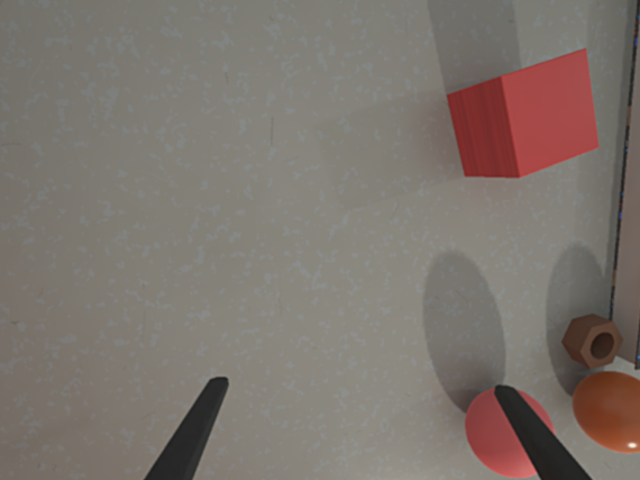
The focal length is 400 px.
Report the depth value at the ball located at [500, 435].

Roughly 18.5 cm from the viewpoint.

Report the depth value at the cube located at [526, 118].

Roughly 15.4 cm from the viewpoint.

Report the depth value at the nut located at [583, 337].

Roughly 21.5 cm from the viewpoint.

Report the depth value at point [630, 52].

Roughly 20.5 cm from the viewpoint.

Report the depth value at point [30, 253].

Roughly 16.1 cm from the viewpoint.

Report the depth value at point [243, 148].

Roughly 17.1 cm from the viewpoint.

